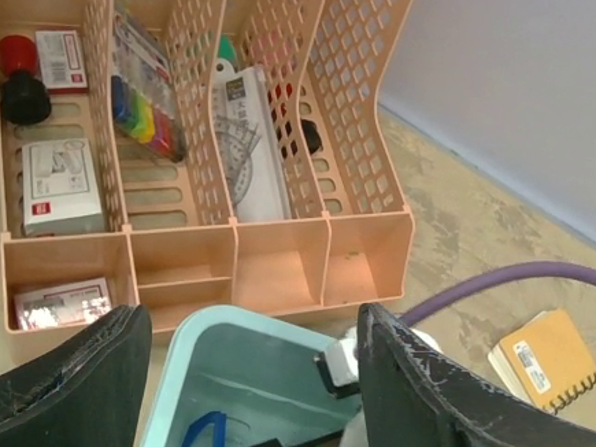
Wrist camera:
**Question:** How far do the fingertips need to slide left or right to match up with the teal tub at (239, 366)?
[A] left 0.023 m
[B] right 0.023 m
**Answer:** [A]

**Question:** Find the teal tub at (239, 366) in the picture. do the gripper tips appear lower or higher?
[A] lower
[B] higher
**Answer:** [B]

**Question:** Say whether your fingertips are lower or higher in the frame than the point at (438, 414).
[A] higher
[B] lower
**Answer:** [A]

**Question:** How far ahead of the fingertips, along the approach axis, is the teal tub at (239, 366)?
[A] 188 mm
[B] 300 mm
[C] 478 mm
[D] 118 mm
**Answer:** [D]

